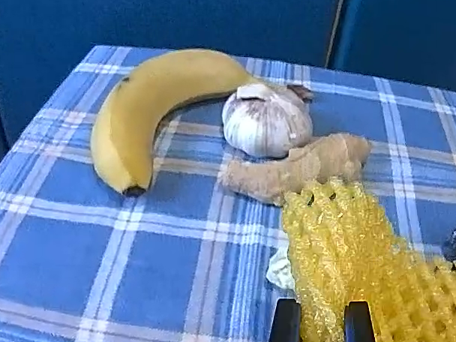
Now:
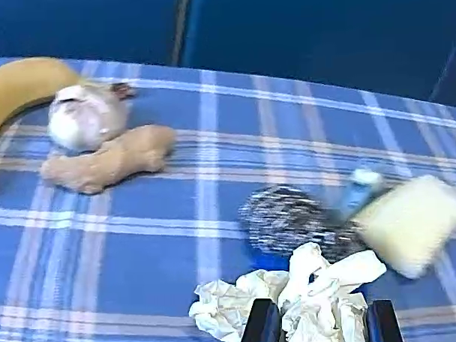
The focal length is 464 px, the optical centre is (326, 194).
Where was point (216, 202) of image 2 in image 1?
[417, 223]
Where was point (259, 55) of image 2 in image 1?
[412, 62]
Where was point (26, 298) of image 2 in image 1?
[211, 325]
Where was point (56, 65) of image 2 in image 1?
[222, 59]
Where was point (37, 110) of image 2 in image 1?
[199, 107]
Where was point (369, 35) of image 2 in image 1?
out of view
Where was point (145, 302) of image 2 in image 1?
hidden
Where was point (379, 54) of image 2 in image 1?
out of view
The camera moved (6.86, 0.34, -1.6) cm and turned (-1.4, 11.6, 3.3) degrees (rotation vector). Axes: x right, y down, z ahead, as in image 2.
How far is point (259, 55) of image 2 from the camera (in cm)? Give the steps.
Match in image 1: (412, 62)
Lens distortion: too large to triangulate
Estimated depth ≈ 57.0 cm
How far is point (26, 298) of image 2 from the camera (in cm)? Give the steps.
Match in image 1: (211, 325)
Lens distortion: too large to triangulate
Estimated depth ≈ 19.8 cm
